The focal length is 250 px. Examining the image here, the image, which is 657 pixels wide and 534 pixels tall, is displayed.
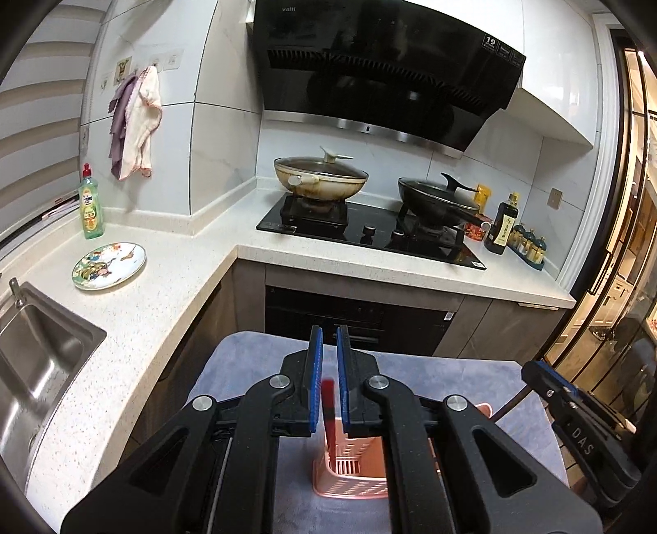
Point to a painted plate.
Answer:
[109, 266]

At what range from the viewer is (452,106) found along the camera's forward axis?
0.747 metres

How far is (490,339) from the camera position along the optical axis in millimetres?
783

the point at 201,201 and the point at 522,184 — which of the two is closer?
the point at 201,201

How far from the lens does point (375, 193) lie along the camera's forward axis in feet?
3.668

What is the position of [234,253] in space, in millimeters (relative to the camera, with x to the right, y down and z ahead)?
(-238, -33, 605)

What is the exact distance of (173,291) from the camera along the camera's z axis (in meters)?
0.411

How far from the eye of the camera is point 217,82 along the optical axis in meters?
0.501

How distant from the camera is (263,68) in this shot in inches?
27.62

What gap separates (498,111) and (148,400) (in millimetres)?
1585

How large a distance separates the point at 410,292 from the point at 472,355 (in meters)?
0.452

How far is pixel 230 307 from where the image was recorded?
0.684 meters

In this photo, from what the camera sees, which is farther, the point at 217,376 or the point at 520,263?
the point at 520,263

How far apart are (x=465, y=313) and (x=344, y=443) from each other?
0.651 meters

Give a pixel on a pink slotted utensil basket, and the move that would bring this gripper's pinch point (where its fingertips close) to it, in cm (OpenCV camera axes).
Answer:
(349, 468), offset (2.6, 23.1, 12.3)

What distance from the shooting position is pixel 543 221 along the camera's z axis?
3.058ft

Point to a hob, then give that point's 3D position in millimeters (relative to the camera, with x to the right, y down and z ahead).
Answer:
(369, 234), at (123, -97, 758)

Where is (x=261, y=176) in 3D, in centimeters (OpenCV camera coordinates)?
(-31.5, -41.9, 109.8)

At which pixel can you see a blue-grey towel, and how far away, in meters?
[254, 362], 0.403 meters

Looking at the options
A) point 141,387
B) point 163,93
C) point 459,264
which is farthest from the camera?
point 459,264

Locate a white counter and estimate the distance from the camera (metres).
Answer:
[164, 288], 0.414 metres

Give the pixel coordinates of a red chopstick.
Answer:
(328, 405)

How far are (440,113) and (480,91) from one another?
0.222 m
